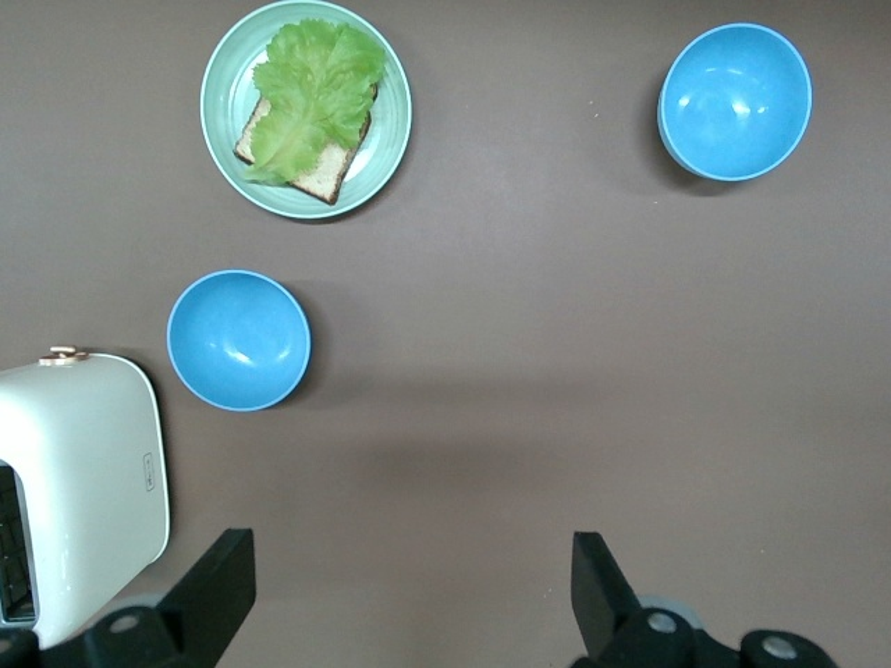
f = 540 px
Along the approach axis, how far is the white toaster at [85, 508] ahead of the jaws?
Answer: 27.1 centimetres from the fingertips.
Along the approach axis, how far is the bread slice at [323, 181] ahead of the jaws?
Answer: 36.9 centimetres from the fingertips.
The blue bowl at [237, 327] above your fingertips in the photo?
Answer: Yes.
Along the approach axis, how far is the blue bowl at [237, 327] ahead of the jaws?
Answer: 38.2 centimetres from the fingertips.
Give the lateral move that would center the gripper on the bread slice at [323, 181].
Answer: Best guess: 11.1 centimetres left.
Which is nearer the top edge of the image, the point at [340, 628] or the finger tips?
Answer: The finger tips are closer to the top edge than the point at [340, 628].
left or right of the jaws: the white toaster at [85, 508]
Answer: Looks like left.
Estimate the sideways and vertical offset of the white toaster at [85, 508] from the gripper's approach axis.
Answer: It's 29.3 centimetres left and 10.2 centimetres down.
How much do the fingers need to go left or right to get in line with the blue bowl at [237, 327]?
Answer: Should be 20.4 centimetres left.
